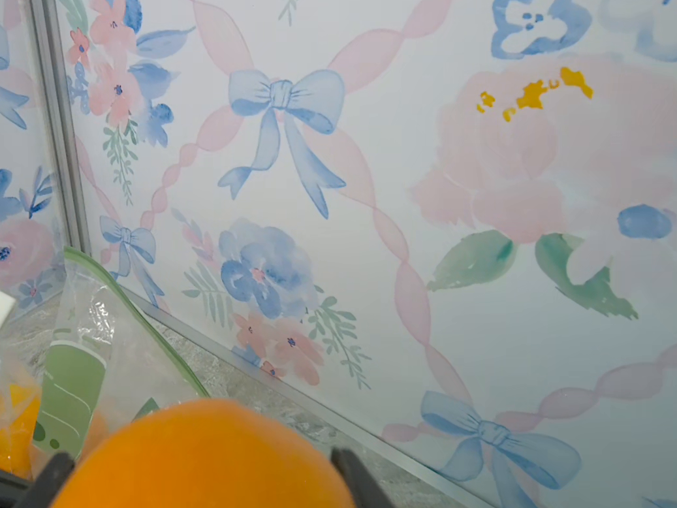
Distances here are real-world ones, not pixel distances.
Query: Could you work out the distance between the spot at pixel <666, 330> and the spot at pixel <675, 469>?
Result: 13.0 cm
Query: I need the depth offset of the spot at pixel <279, 397> relative to the spot at pixel <675, 469>, please.
Result: 12.1 cm
Query: Let me know the depth of the spot at pixel <420, 34>.
Result: 42.1 cm
Query: How much distance separates the camera from the spot at pixel <666, 330>?
Result: 45.7 cm
Query: If you measured straight from the spot at pixel <232, 275> to the spot at pixel <420, 34> with a ruler, what would you get?
Result: 37.1 cm
Query: How far would I have to move to get from the spot at pixel <576, 471> to the spot at pixel <149, 133> in a straight line?
Result: 61.2 cm
Query: I want to know how far the spot at pixel <576, 471> is from the camera.
Result: 54.4 cm
Query: Checking: how far is the spot at pixel <232, 275> from my camera right now?
Result: 62.5 cm
